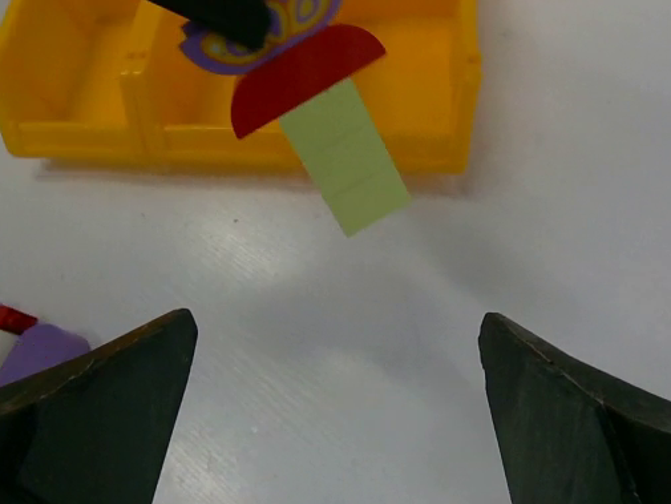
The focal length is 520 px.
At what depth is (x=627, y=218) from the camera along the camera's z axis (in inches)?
14.64

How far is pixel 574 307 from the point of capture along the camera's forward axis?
13.92 inches

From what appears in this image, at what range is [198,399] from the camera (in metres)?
0.36

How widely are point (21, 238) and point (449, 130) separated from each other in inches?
13.80

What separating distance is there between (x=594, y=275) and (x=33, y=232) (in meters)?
0.43

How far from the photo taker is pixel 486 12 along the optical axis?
45.5 centimetres

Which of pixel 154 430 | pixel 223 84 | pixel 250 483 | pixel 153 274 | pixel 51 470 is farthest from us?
pixel 223 84

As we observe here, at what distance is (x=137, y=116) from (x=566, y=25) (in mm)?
360

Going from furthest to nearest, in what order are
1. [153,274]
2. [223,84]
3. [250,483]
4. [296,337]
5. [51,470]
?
[223,84], [153,274], [296,337], [250,483], [51,470]

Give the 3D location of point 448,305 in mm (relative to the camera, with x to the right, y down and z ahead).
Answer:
(80, 38, 365)

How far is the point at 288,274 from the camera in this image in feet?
1.27

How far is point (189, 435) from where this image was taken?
1.163 ft

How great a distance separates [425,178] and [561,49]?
0.549 feet

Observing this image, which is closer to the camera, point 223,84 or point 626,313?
point 626,313

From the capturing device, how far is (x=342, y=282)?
0.38m

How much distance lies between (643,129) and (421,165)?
7.17 inches

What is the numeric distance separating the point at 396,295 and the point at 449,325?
4.2 centimetres

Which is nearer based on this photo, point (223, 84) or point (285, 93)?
point (285, 93)

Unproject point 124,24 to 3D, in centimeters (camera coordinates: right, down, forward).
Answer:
(-19.9, -21.4, 49.8)

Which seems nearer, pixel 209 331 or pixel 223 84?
pixel 209 331

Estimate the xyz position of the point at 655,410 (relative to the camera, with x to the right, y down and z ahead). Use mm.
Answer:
(49, 24, 78)

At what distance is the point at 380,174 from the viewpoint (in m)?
0.21

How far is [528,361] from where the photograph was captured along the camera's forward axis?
0.10 meters
